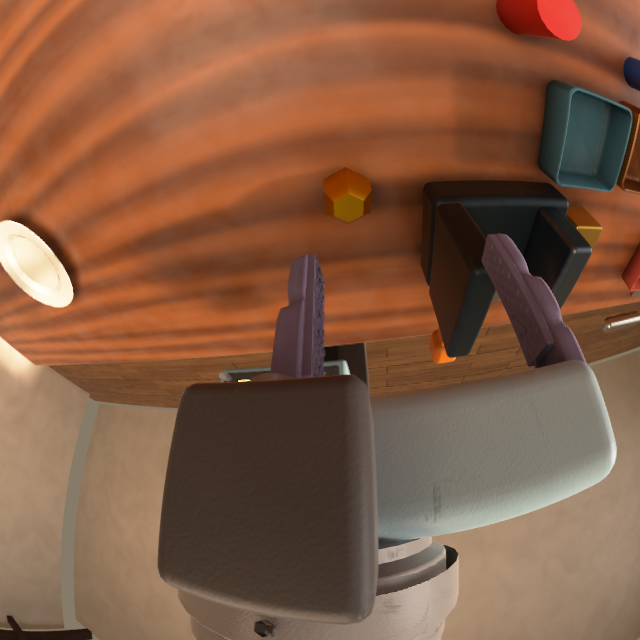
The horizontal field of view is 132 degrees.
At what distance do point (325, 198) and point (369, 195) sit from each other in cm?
3.3

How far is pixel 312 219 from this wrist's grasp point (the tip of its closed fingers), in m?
0.139

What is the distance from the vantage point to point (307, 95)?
149 mm

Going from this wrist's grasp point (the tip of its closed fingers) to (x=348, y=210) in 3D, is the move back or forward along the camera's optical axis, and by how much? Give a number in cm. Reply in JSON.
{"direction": "forward", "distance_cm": 7.7}

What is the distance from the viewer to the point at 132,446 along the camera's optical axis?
3125 millimetres

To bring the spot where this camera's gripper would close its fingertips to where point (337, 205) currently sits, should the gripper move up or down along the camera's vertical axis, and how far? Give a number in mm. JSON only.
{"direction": "up", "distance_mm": 61}

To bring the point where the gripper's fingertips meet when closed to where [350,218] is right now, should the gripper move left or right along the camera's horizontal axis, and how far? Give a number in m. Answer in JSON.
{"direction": "right", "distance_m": 0.022}

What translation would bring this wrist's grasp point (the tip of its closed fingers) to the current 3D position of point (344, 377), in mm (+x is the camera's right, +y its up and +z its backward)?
(3, -31, 79)

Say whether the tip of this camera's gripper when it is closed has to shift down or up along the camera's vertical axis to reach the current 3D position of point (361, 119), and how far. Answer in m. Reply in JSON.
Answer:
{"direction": "up", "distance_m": 0.123}

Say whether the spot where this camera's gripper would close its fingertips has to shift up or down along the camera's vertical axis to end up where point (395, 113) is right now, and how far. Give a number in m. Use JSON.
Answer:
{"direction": "up", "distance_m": 0.128}

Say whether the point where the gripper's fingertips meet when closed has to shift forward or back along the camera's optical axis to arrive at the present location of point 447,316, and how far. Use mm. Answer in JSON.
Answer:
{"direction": "forward", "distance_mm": 77}

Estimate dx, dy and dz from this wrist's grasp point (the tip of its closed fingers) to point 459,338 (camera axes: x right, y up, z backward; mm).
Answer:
(100, -36, -65)

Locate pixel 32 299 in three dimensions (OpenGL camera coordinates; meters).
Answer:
(-0.541, 0.039, -0.318)

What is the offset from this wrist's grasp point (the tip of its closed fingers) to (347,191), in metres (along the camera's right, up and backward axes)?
(0.019, 0.069, -0.066)

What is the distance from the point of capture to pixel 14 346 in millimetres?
490

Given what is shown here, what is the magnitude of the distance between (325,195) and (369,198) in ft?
0.109

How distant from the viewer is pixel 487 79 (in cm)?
12.1

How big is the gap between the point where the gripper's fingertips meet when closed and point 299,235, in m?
0.148

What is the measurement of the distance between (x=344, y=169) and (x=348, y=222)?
4.4 centimetres

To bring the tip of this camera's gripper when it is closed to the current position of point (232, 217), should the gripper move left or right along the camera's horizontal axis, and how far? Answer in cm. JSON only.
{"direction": "left", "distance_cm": 8.1}
